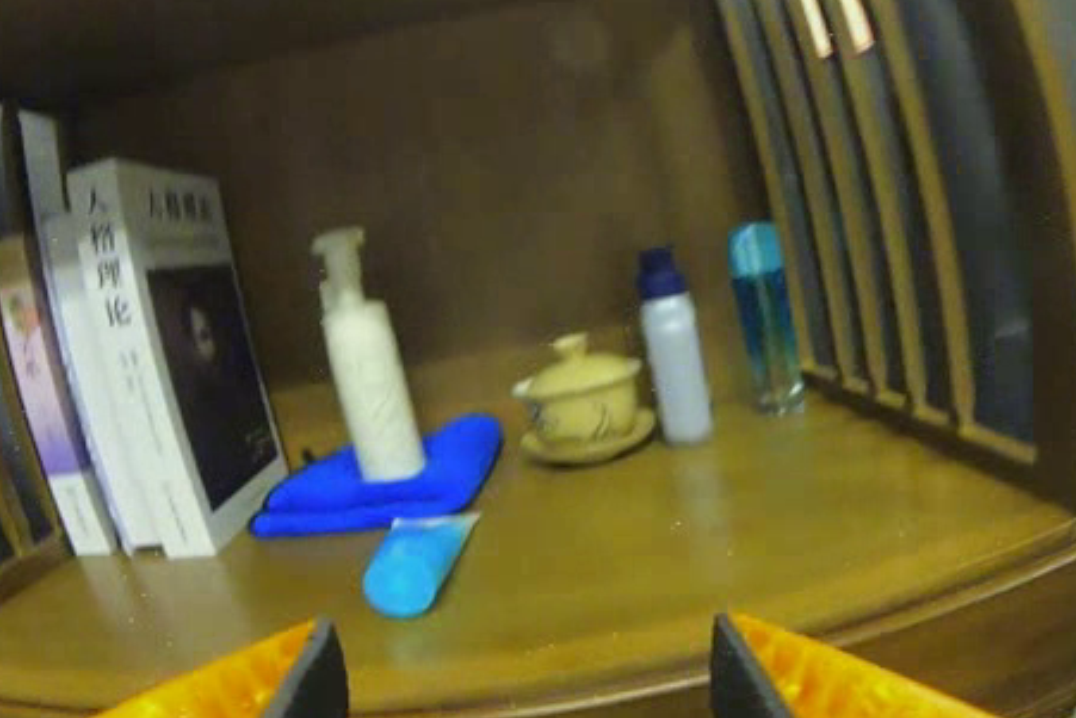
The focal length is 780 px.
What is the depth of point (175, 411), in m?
0.412
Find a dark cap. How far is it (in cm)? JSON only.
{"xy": [662, 275], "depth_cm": 46.4}
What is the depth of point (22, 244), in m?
0.415
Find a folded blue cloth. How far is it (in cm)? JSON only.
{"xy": [361, 504], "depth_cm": 43.2}
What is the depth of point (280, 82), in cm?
56.7
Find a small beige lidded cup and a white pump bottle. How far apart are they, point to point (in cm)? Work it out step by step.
Small beige lidded cup: pixel (583, 394), depth ≈ 45.5 cm
White pump bottle: pixel (370, 366), depth ≈ 47.0 cm
Difference in the image plane ≈ 12.9 cm
Depth difference = 47.0 − 45.5 = 1.5 cm
Total distance = √(difference in the image plane² + depth difference²) = √(12.9² + 1.5²) = 13.0 cm
